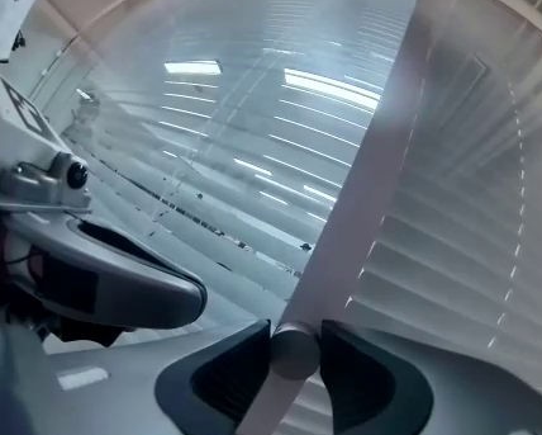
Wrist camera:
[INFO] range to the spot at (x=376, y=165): 0.118 m.
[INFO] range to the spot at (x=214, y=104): 0.212 m.
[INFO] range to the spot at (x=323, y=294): 0.106 m.
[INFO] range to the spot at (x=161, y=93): 0.247 m.
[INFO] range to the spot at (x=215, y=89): 0.219 m.
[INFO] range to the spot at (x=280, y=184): 0.167 m.
